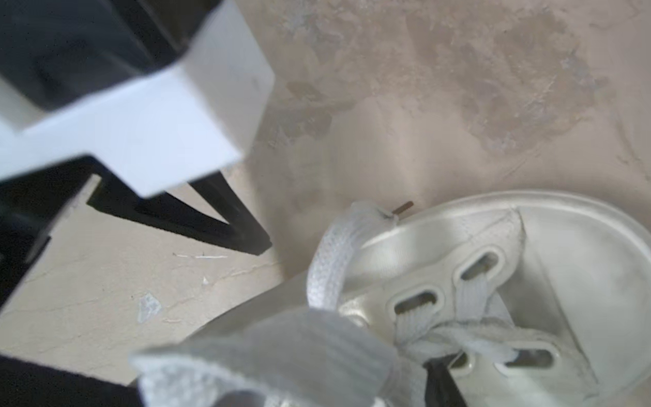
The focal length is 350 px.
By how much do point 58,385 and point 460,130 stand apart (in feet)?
0.63

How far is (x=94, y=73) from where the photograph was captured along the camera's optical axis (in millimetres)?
60

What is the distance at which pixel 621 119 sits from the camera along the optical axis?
0.540 feet

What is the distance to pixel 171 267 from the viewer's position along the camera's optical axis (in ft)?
0.82

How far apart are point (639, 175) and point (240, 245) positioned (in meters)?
0.21

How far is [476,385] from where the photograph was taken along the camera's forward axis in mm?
124

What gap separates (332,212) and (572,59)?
0.17 m

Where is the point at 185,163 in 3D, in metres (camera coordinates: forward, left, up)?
(0.072, 0.025, 0.007)

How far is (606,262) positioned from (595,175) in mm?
73

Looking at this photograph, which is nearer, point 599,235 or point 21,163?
point 21,163

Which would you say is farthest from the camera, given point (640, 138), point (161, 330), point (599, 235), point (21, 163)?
point (161, 330)

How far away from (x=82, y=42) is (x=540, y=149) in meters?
0.20

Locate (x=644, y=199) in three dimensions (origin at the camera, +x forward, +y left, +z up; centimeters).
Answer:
(15.4, -16.4, 0.1)

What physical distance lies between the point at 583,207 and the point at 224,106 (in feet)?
0.46

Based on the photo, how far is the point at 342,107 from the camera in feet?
0.75

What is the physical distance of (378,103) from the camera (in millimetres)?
220

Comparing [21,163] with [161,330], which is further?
[161,330]

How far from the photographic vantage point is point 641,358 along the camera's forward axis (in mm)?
110

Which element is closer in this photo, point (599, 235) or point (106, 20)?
point (106, 20)

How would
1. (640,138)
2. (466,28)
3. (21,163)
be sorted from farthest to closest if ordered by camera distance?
(466,28) > (640,138) > (21,163)

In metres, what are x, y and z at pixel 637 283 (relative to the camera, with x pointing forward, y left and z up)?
(0.111, -0.114, -0.028)

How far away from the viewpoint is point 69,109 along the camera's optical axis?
65mm

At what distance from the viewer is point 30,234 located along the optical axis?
0.361 ft
